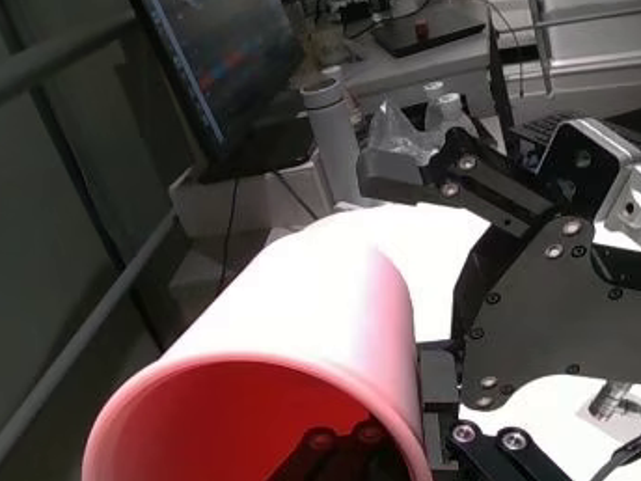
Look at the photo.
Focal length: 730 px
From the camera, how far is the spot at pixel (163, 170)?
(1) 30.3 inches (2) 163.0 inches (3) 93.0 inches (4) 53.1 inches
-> (4) 53.1 inches
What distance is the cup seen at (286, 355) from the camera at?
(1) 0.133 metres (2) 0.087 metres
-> (1) 0.133 metres
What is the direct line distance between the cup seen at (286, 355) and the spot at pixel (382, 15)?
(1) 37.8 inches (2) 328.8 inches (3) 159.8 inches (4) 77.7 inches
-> (4) 77.7 inches
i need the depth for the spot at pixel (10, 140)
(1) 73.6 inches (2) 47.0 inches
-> (2) 47.0 inches
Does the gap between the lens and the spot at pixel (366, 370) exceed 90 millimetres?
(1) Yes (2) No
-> (1) Yes
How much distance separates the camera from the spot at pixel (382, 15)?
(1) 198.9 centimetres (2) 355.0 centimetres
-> (1) 198.9 centimetres
